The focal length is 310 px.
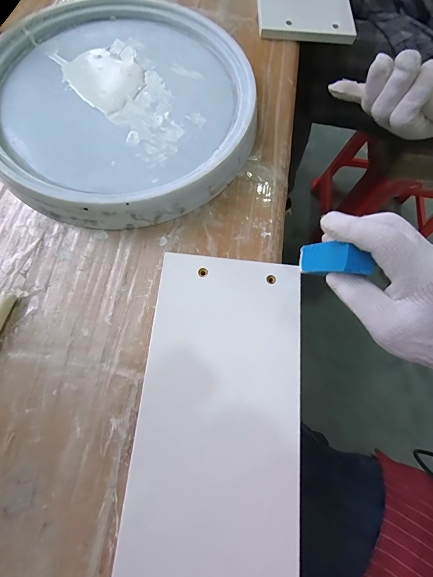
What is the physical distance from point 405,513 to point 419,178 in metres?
0.798

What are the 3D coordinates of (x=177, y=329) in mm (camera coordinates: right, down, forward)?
(-33, 36, 270)

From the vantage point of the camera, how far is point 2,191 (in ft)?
1.052

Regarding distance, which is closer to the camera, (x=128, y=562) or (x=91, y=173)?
(x=128, y=562)

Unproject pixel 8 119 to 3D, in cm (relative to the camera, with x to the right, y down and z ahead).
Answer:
(-22.1, -18.0, 32.8)

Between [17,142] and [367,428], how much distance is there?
112.7 centimetres

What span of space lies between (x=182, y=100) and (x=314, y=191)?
1.070 meters

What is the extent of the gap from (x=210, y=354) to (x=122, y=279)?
111 mm

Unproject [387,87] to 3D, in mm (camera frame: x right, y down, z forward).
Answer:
(168, -197, 302)

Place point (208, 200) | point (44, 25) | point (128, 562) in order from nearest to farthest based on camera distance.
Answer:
point (128, 562) < point (208, 200) < point (44, 25)

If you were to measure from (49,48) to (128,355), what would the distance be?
371 millimetres

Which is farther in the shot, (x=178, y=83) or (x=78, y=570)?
(x=178, y=83)

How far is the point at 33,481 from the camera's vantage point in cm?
24.4

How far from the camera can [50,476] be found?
246 mm

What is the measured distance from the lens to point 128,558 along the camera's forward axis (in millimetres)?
221

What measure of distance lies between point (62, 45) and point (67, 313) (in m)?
0.323

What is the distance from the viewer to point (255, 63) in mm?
397

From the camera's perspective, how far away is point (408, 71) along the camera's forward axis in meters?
0.284

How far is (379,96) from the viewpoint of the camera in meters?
0.311

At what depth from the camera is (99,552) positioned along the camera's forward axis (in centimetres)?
23.2

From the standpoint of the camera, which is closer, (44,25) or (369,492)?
(369,492)

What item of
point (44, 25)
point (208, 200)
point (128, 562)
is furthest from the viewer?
point (44, 25)

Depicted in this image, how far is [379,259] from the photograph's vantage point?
221mm
